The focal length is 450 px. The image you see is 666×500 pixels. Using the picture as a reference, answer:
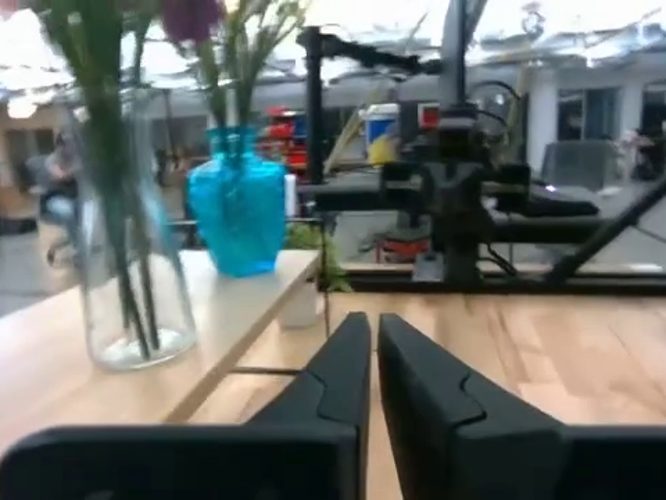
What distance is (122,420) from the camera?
0.202m

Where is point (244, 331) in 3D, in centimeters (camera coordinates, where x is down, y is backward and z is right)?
(5.2, -28.6, -5.6)

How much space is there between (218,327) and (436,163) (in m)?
0.388

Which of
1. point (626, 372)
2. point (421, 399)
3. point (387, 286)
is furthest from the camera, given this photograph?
point (387, 286)

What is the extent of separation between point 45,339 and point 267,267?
0.179 metres

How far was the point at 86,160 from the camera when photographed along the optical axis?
0.224 meters

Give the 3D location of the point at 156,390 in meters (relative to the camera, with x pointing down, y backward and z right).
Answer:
(0.070, -0.223, -0.089)

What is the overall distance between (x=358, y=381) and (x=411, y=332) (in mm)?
25

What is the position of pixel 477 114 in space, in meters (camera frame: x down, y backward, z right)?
(-0.173, -0.575, 0.185)

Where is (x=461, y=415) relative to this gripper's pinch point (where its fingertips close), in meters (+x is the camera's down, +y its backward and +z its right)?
(0.002, 0.049, 0.007)

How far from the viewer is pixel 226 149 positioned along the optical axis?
384 mm

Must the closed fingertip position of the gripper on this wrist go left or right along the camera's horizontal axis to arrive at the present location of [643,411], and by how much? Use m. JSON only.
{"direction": "right", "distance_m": 0.275}

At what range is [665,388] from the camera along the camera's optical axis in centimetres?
44.0

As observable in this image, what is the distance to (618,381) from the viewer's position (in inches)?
18.02

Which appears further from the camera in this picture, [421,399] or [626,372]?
[626,372]

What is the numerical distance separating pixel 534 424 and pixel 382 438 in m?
0.368

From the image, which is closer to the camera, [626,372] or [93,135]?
[93,135]

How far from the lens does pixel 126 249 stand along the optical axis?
240 millimetres

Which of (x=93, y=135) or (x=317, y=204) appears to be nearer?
(x=93, y=135)

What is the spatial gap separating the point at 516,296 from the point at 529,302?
23 mm

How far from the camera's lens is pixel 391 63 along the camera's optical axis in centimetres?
99.0

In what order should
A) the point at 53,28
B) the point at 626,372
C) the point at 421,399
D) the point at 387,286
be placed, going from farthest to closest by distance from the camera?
the point at 387,286 > the point at 626,372 > the point at 53,28 > the point at 421,399

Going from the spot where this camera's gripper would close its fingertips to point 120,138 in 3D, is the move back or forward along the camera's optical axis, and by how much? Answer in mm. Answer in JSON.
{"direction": "forward", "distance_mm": 117}

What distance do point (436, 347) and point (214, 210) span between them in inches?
12.82

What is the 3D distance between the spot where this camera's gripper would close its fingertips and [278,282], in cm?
26.9

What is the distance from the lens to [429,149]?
23.21 inches

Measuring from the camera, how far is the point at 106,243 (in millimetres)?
237
